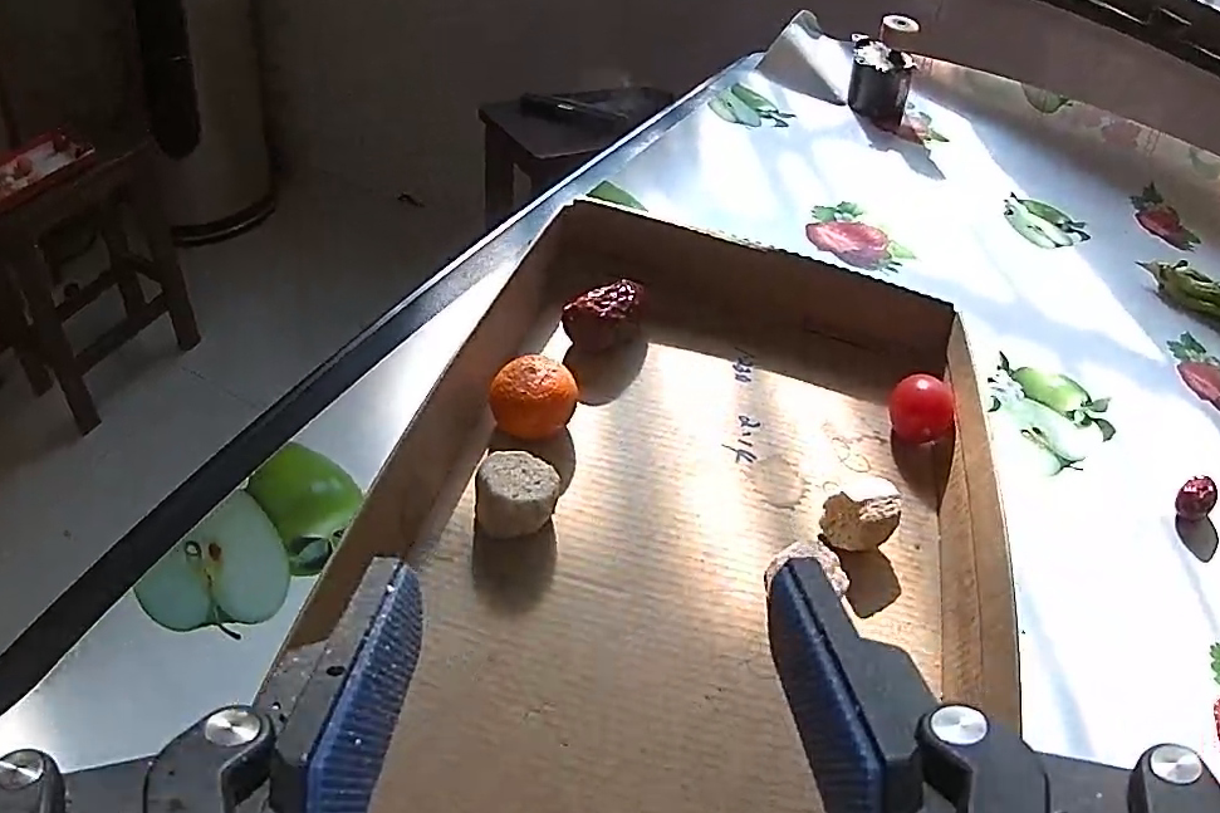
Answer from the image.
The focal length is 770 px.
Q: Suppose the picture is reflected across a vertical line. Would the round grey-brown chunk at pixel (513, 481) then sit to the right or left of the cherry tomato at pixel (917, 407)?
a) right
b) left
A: a
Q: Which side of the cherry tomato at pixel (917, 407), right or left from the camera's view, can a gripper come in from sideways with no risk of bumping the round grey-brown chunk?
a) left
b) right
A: b
